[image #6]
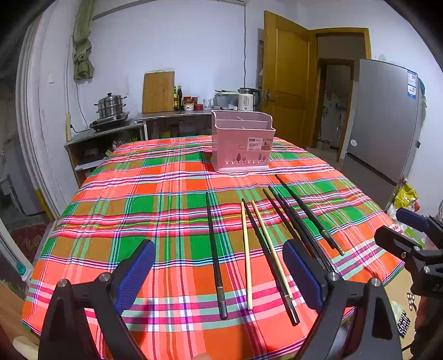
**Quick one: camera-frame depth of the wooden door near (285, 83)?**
1.48 m

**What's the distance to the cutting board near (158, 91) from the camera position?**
1.41 m

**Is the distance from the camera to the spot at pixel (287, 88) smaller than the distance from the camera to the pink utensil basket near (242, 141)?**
No

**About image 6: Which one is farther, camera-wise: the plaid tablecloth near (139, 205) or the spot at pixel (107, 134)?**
The spot at pixel (107, 134)

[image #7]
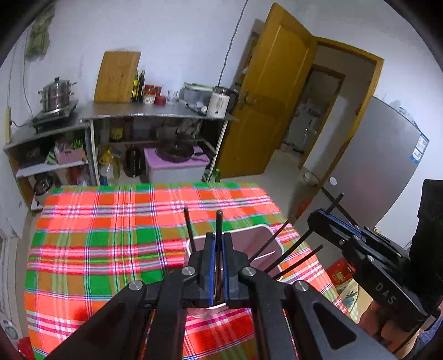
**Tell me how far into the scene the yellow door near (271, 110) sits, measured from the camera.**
1.58 m

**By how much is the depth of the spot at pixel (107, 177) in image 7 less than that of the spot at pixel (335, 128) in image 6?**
2.06 m

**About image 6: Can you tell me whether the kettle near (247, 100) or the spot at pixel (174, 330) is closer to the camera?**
The spot at pixel (174, 330)

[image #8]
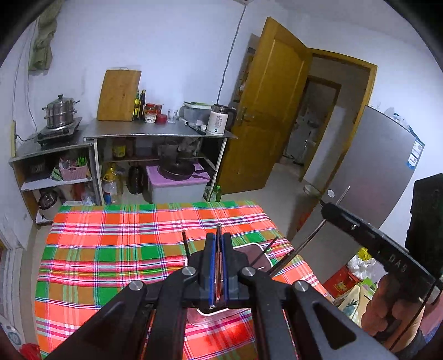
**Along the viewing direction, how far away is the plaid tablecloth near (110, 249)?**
0.35 m

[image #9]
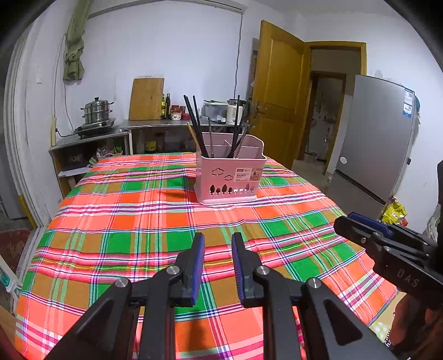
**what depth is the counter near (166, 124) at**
1.22 m

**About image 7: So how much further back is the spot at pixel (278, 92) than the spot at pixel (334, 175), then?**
0.46 m

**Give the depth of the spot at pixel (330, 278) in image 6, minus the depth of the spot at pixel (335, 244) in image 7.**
-0.05 m

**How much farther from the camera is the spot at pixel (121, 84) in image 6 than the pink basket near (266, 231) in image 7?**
0.97 m

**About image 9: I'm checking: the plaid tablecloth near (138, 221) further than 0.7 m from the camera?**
No

